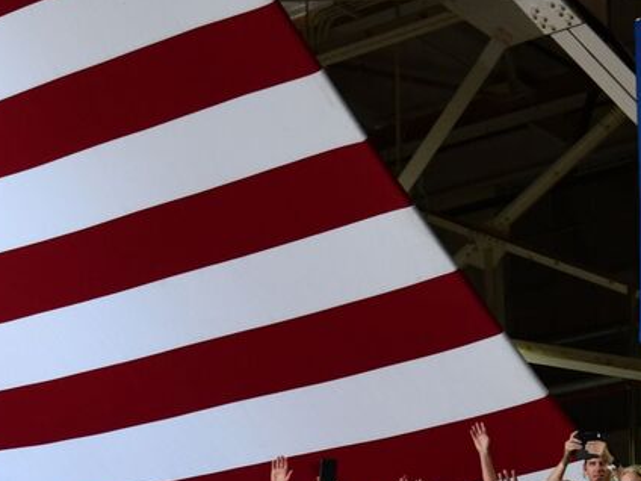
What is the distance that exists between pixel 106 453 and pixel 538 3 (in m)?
2.98

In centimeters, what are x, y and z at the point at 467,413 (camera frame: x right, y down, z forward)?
(62, 73, 986)

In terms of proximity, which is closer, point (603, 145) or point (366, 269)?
point (366, 269)

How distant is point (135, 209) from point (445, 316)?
1417mm

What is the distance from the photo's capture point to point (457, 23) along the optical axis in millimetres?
14496

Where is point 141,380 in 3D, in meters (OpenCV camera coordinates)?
(-0.81, 0.63, 10.47)

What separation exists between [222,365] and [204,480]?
64cm

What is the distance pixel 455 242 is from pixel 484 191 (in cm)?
147

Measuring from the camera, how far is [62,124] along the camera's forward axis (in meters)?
9.99

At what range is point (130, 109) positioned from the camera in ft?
32.1

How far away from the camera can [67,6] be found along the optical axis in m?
9.71

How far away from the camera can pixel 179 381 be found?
408 inches

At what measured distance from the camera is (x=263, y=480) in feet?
34.0

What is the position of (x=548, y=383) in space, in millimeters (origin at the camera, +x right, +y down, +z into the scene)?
(1814, 1143, 18744)

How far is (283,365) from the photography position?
33.1 ft

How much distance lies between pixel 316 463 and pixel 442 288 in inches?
44.0

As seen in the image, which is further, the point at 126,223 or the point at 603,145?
the point at 603,145

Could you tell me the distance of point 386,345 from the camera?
32.3ft

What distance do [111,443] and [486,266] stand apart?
5.04 m

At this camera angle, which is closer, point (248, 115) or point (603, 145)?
point (248, 115)

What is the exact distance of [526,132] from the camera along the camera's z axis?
17033 mm
